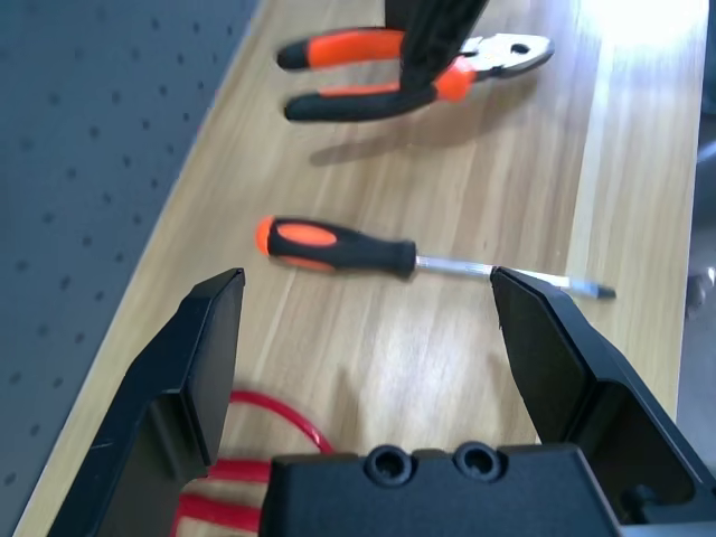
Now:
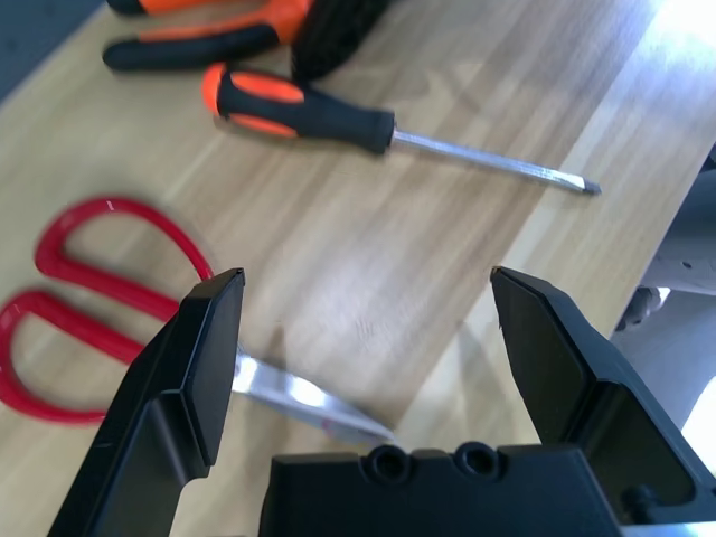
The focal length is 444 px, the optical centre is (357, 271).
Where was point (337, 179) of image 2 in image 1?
[381, 310]
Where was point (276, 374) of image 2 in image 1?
hidden
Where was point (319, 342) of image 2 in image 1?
hidden
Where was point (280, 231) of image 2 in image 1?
[349, 373]
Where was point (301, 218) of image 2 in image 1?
[364, 355]
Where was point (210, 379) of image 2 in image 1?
on the gripper
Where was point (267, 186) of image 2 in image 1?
[324, 336]
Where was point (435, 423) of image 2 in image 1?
hidden
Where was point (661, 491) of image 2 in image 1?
on the gripper
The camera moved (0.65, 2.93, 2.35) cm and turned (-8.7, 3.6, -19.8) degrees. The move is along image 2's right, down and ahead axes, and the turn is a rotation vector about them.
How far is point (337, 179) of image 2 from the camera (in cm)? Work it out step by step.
In image 1: (381, 310)
Lens distortion: small
Without the rotation = (381, 310) rotated by (8.7, -3.6, 19.8) degrees = (351, 245)
Disparity in y = 245 - 179 = 66 px
Pixels from centre = 245 - 271 = -26 px
Depth = (focal length * move down - pixels from centre * move ahead) / disparity = (444 * 2.93 - (-26) * 2.35) / 66 = (1300.92 - (-61.1)) / 66 = 1362.02 / 66 = 20.6 cm
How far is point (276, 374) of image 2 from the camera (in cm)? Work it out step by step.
In image 1: hidden, so can't triangulate
Estimated depth ~ 18.3 cm
